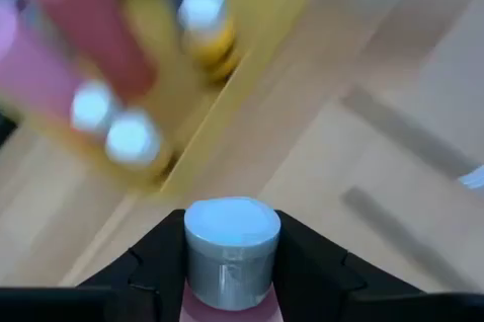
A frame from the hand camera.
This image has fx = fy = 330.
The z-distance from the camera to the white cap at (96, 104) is 0.20 m.
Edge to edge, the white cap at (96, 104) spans 0.03 m.
